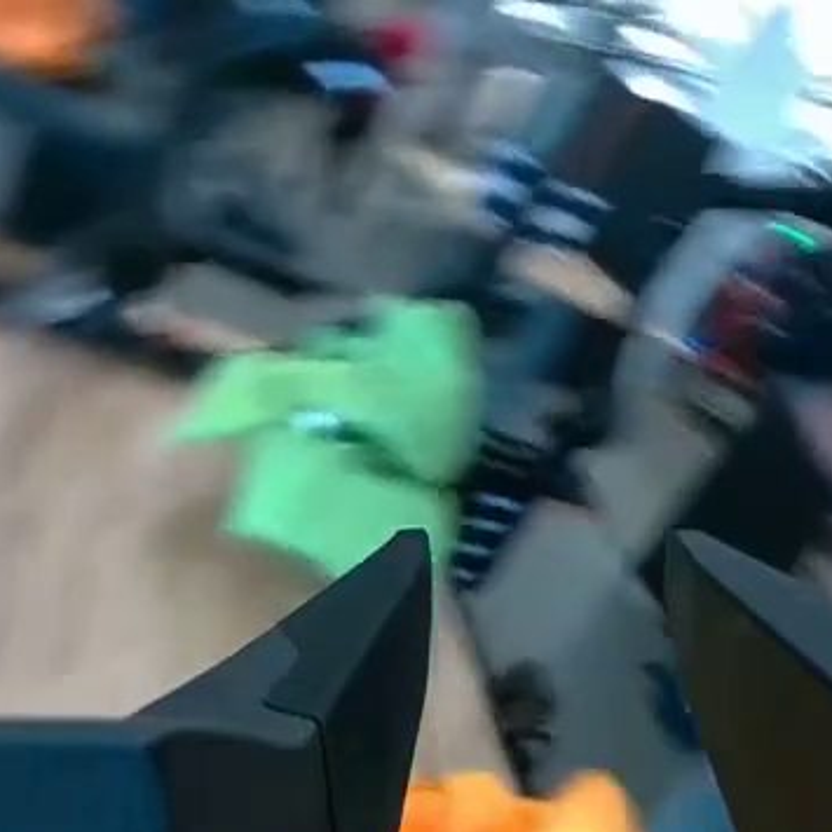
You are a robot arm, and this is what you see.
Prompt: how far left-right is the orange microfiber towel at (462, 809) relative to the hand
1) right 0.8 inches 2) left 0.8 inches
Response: 2

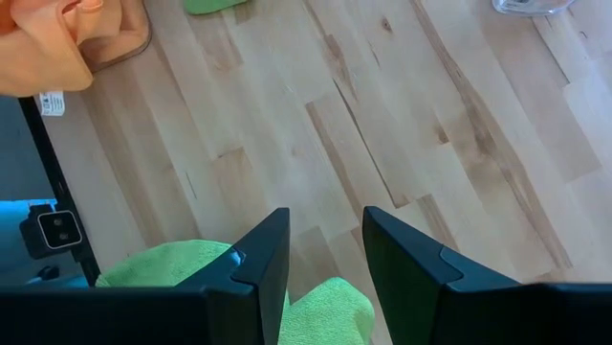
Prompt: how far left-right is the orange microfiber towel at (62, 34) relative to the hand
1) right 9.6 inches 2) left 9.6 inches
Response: 2

